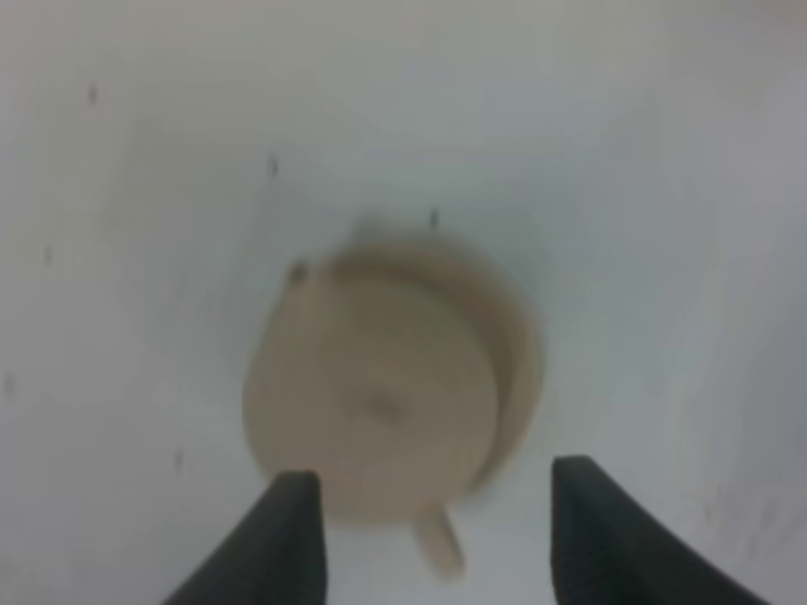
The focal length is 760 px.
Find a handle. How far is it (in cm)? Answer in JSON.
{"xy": [435, 536], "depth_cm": 30.3}
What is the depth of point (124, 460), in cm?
30.5
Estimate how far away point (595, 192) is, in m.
0.291
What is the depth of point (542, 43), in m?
0.288
